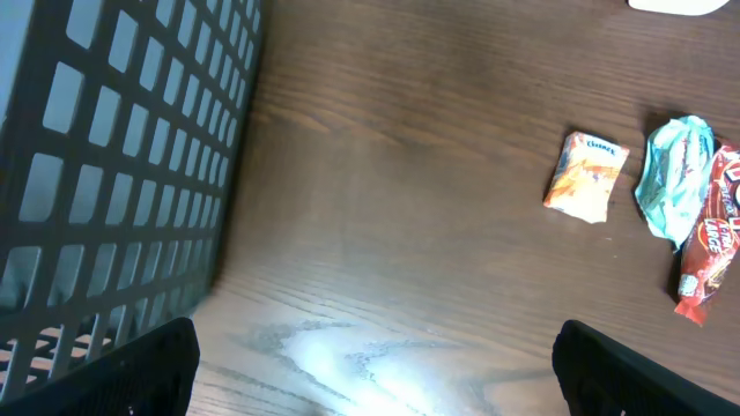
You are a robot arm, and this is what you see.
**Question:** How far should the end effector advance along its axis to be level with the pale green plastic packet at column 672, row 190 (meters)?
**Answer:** 0.231 meters

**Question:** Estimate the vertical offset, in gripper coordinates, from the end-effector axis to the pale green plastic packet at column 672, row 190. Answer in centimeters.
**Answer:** 5.7 centimeters down

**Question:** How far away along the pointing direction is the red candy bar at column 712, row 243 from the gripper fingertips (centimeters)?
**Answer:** 21.9 centimeters

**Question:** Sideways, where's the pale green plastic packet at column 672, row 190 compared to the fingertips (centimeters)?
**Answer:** 26.4 centimeters right

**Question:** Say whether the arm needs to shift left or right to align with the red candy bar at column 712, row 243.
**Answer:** right

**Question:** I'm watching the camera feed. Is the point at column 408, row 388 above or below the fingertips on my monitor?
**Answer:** below

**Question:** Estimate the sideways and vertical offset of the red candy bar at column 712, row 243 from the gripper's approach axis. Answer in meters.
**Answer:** 0.308 meters right / 0.104 meters down

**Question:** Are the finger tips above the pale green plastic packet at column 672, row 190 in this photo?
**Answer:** no

